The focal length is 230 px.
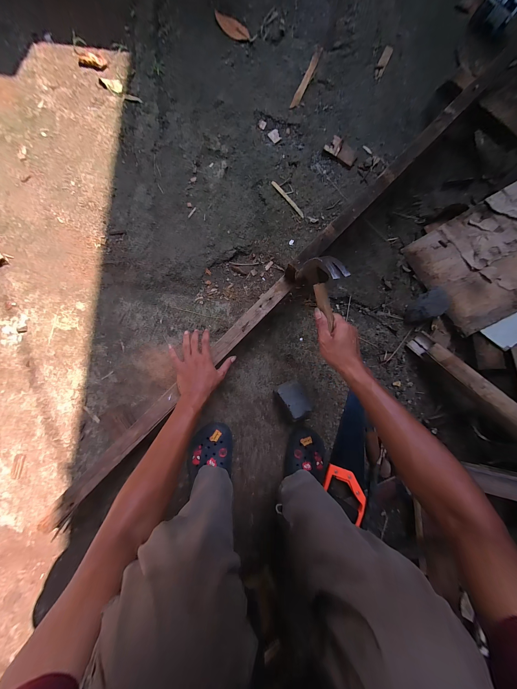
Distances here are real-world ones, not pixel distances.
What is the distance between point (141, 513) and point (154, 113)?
3.288ft

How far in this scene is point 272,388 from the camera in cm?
65.4

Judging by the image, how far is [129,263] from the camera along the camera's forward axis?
0.646m

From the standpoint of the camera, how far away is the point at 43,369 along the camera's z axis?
59.3cm

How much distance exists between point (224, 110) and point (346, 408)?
996mm

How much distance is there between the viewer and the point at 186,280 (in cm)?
66.8

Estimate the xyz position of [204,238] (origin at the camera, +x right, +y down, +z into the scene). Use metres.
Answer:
(-0.162, -0.316, 0.686)

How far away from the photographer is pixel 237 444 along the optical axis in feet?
2.083

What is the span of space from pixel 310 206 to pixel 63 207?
0.717 metres

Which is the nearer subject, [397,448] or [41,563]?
[397,448]

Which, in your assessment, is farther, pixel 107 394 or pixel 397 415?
pixel 107 394

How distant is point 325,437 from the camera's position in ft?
2.156

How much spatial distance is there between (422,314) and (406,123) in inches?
26.77

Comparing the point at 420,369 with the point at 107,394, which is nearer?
the point at 107,394

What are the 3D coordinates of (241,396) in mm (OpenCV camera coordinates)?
(-49, 148, 648)

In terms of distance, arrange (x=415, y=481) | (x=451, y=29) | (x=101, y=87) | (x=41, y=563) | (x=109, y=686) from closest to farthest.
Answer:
(x=109, y=686) → (x=415, y=481) → (x=41, y=563) → (x=101, y=87) → (x=451, y=29)

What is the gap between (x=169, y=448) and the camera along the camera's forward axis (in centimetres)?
37.5

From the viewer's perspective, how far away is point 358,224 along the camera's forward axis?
0.718m

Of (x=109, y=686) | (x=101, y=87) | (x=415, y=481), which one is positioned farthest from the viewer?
(x=101, y=87)

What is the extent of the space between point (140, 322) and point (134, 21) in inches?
37.38

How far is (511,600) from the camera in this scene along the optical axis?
8.05 inches

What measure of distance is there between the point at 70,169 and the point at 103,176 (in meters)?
0.093

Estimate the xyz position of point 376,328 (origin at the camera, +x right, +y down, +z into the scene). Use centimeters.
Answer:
(36.5, -4.8, 71.0)
